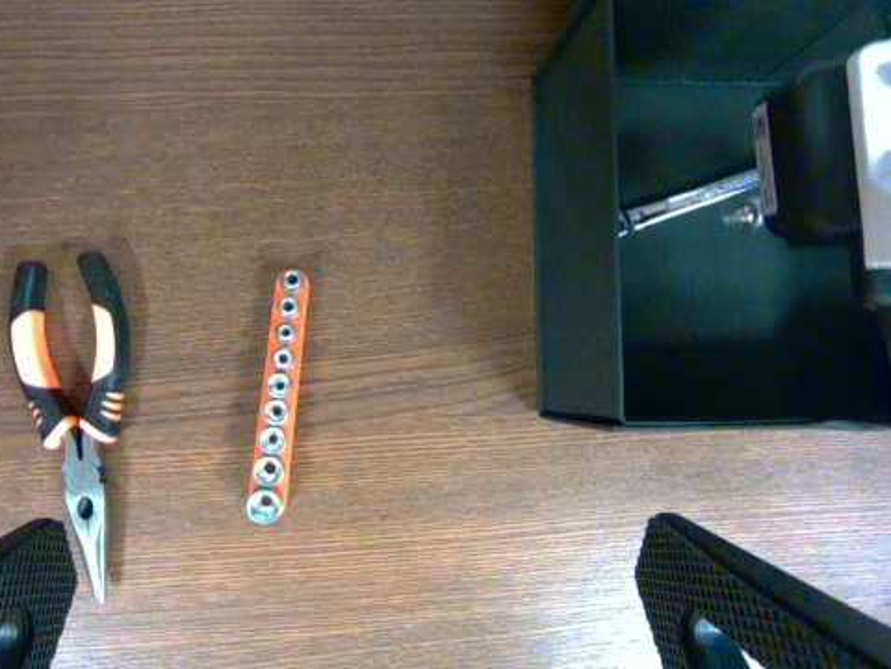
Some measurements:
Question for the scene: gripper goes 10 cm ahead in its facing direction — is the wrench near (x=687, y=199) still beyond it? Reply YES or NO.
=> YES
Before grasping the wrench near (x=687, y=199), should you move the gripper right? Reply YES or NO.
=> YES
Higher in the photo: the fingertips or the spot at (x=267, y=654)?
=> the fingertips
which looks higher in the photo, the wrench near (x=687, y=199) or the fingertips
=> the wrench near (x=687, y=199)
